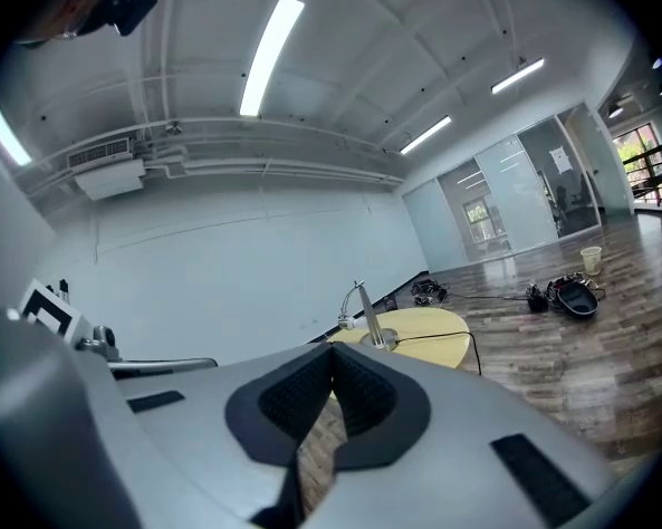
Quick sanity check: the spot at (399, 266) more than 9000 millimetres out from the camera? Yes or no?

No.

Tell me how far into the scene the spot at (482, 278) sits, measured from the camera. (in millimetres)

2348 millimetres.

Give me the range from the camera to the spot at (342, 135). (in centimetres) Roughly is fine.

233 centimetres.

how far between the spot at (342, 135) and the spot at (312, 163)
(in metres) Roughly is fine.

0.68 metres.

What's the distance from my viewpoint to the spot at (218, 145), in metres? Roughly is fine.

2.10 metres.

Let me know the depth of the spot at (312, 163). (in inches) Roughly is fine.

100 inches.

